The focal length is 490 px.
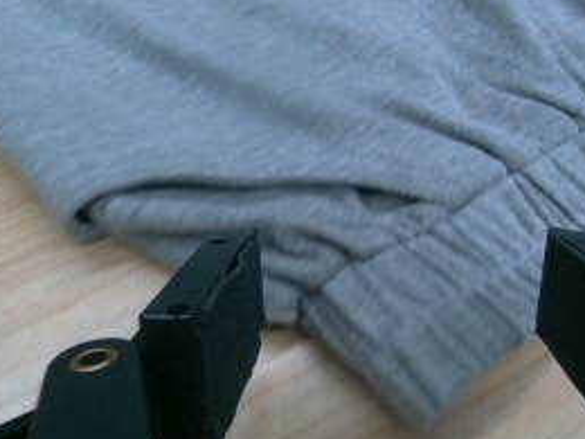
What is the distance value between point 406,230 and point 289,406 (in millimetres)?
52

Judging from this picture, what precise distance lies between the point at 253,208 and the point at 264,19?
0.105 m

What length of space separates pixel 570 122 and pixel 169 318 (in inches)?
6.04

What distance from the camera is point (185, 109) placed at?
16.5 centimetres

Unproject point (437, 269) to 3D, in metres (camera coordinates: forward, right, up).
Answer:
(0.114, 0.035, -0.012)

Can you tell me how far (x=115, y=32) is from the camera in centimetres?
18.6

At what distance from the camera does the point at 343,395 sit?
11.9 centimetres

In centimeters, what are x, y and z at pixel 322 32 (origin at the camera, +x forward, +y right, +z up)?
(18.7, 1.2, 7.1)

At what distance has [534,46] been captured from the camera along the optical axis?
18.2 cm

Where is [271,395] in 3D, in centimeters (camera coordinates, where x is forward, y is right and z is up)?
(11.9, -0.5, -4.3)

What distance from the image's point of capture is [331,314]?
0.352 ft

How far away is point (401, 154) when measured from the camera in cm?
14.3

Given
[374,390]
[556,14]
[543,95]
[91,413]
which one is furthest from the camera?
[556,14]

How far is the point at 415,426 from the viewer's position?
0.114 m

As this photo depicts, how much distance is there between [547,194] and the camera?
0.138 metres

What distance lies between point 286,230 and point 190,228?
0.023 m

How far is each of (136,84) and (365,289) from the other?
11.2 centimetres

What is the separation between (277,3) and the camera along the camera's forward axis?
19.9 cm

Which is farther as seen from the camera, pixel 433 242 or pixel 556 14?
pixel 556 14

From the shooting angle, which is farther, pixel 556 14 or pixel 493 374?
pixel 556 14

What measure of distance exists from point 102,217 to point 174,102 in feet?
0.166

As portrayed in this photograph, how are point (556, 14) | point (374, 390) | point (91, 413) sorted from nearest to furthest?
point (91, 413) < point (374, 390) < point (556, 14)
